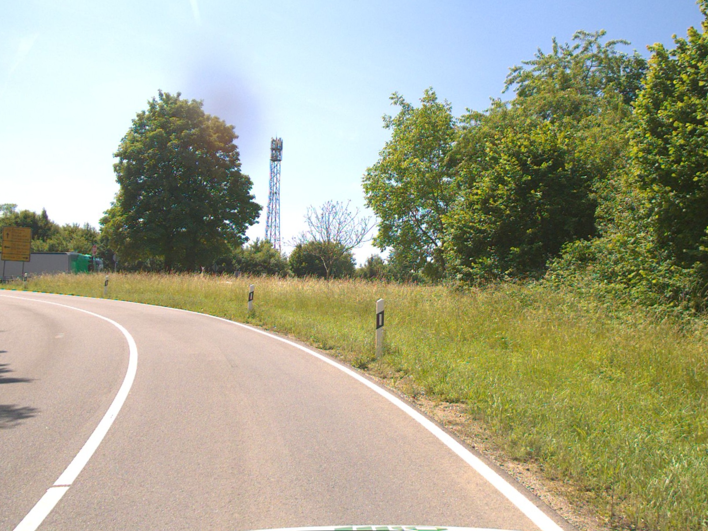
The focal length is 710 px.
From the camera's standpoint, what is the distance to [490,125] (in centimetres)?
2661

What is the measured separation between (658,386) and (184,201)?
48.3 m

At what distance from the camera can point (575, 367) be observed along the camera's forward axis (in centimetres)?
1015

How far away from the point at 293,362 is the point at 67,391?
370 centimetres

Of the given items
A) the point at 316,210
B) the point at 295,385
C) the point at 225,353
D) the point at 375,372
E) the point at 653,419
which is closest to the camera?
the point at 653,419

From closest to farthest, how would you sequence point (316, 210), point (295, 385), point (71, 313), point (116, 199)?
1. point (295, 385)
2. point (71, 313)
3. point (316, 210)
4. point (116, 199)

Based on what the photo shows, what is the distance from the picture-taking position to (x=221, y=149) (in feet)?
193

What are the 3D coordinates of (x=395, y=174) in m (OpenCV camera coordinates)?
(1.88, -3.98, 32.56)

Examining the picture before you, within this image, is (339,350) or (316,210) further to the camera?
(316,210)

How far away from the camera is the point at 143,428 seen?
660 cm

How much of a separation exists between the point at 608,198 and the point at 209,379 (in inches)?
545

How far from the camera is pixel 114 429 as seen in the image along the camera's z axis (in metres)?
6.63

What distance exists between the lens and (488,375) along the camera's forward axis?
10052mm

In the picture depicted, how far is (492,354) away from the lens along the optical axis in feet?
38.2

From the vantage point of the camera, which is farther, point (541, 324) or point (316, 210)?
point (316, 210)

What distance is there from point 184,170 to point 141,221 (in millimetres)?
5437

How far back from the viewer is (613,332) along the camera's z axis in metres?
10.8

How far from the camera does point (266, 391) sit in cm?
863

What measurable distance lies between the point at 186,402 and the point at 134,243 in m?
46.1

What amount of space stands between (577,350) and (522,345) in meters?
1.92

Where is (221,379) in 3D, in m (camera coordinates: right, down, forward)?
(-1.77, 1.45, 9.53)

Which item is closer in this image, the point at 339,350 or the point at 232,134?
the point at 339,350

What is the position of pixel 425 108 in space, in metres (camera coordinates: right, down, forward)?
(2.96, -6.25, 29.80)
